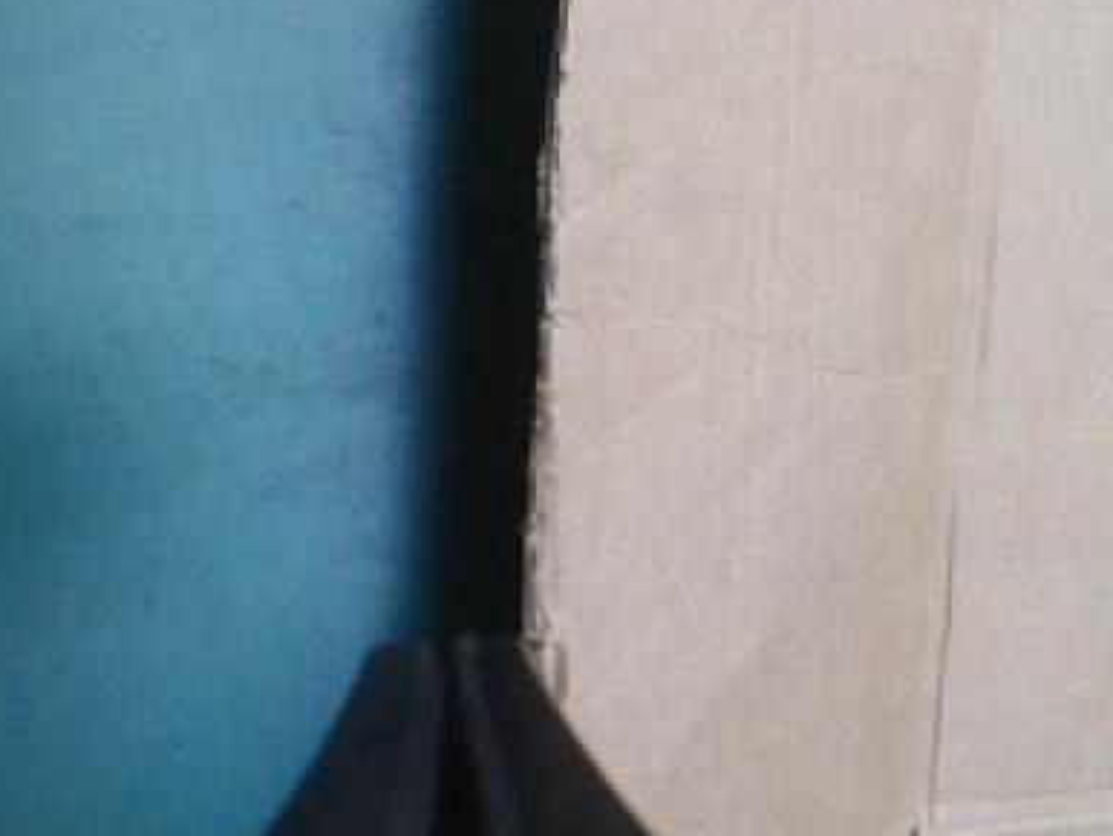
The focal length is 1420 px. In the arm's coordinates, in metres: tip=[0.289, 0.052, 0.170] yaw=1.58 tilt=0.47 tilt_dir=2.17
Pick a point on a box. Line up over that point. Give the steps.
Box: at (820, 330)
Spot straight below the gripper: (197, 536)
Gap right in the image ≈ 0.108 m
Gap up in the image ≈ 0.023 m
Image right, in the arm's axes = (cos(yaw), sin(yaw)) = (cos(1.58), sin(1.58)) = (-0.009, 1.000)
Image up, in the arm's axes = (-sin(yaw), cos(yaw)) = (-1.000, -0.009)
Move = gap right * image right + gap up * image up = 0.108 * (-0.009, 1.000) + 0.023 * (-1.000, -0.009) = (-0.024, 0.108) m
Goal = tip + move = (0.289, 0.052) + (-0.024, 0.108) = (0.265, 0.160) m
Distance to move = sqrt((-0.024)^2 + 0.108^2) = 0.111 m
Lined up before moving (within 0.02 m)? 0.111 >= 0.02, so no
